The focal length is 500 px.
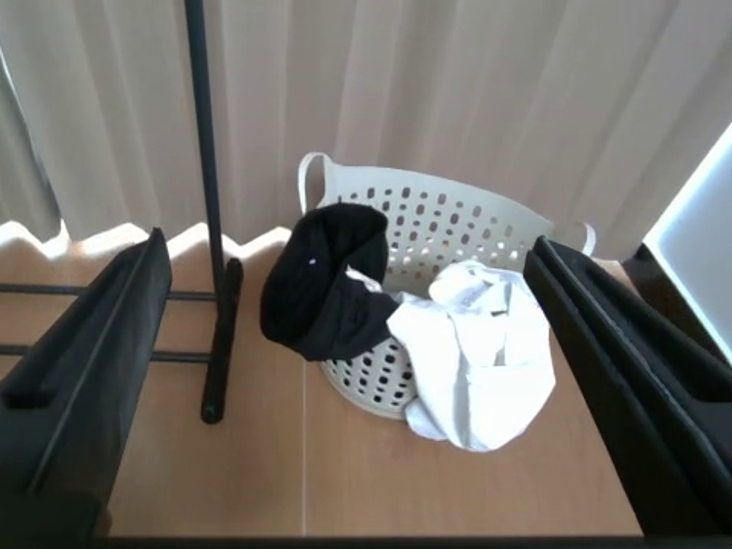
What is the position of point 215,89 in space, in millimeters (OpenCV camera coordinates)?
(-286, -354, 924)

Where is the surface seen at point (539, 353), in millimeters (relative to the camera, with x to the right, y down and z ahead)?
(232, 106, 698)

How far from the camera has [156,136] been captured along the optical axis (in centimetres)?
97.6

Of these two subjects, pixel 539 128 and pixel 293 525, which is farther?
pixel 539 128

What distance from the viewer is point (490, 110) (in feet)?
3.345

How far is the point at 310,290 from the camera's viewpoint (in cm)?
67.8

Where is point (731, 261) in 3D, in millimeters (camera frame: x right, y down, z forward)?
(736, -26, 1082)

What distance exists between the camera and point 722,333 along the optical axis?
1.094 m

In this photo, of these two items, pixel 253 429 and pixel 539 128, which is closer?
pixel 253 429

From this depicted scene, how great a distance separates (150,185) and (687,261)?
1.208 m

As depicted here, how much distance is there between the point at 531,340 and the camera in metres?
0.695

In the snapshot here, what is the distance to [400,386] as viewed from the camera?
0.829 meters

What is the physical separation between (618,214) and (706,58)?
0.369 meters

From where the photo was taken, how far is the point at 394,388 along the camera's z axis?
2.754 ft

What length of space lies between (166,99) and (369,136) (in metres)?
0.415

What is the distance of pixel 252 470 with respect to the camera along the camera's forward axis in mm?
838

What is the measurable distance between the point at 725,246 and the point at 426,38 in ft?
2.472

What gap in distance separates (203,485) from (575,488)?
64.9 centimetres

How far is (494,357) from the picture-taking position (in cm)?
68.9

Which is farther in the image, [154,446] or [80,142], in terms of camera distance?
[80,142]

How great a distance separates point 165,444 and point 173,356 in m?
0.180
